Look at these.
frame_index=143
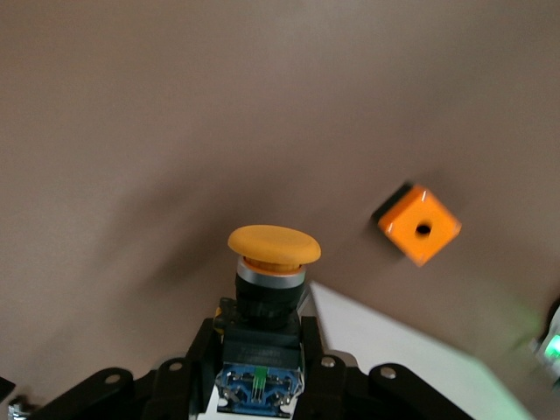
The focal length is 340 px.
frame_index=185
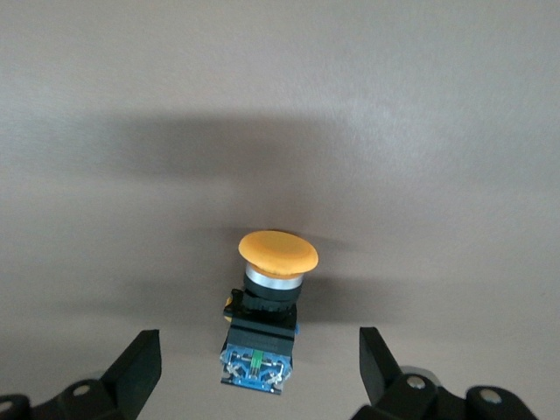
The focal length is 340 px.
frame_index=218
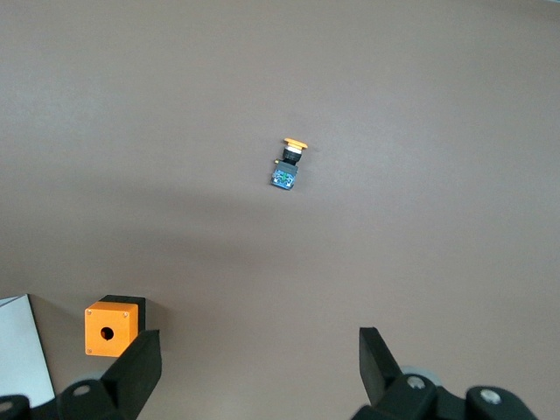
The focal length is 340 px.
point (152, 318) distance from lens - 0.590 metres
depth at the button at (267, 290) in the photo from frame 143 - 0.135 metres
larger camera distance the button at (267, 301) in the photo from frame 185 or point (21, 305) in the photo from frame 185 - point (21, 305) in the photo from frame 185
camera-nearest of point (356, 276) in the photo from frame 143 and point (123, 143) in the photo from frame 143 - point (123, 143) in the photo from frame 143
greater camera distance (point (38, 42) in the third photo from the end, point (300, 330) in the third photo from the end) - point (38, 42) in the third photo from the end
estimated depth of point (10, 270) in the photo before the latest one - 0.187 metres
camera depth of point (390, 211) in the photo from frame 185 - 0.174 metres
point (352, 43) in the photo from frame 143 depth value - 0.422 metres
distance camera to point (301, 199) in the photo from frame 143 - 0.482 metres
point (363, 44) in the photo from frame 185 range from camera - 0.157 metres
